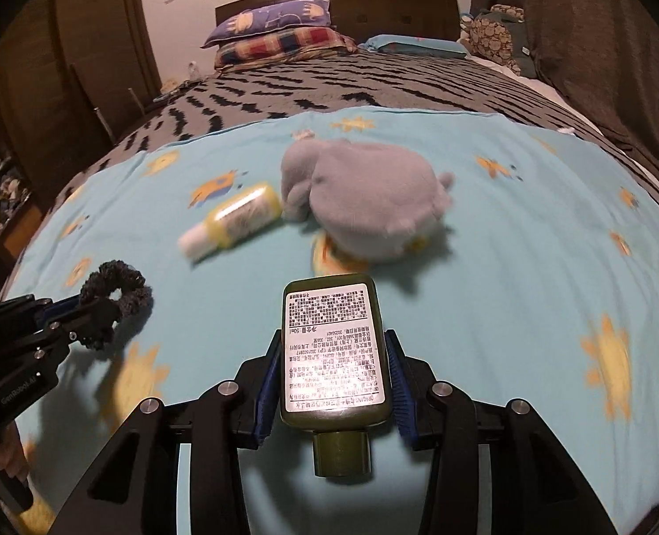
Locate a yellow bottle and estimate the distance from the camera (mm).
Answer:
(234,220), 182 mm

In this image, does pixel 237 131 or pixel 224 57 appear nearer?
pixel 237 131

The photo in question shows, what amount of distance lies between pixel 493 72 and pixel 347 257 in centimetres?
131.0

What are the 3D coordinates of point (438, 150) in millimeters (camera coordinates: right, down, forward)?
(112, -122, 246)

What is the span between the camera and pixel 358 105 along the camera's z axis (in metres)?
0.37

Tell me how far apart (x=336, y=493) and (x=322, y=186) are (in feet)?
0.51

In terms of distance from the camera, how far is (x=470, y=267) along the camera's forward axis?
0.15m

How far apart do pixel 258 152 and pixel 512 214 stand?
0.890ft

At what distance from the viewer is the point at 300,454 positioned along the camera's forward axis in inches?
3.83

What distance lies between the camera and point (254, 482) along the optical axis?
0.292ft

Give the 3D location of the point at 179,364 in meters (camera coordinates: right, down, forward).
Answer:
(-0.087, 0.056, 0.133)

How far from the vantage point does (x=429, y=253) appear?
0.16 metres

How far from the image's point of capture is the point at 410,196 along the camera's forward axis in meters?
0.13

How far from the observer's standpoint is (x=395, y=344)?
101 millimetres

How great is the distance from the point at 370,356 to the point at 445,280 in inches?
3.07

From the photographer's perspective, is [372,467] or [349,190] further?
[349,190]

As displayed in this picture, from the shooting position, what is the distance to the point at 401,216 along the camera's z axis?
130 millimetres

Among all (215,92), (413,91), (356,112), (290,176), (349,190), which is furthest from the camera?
(215,92)

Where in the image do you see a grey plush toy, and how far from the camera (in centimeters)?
(368,202), 13.3 centimeters

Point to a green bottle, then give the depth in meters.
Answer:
(333, 357), 0.096 meters
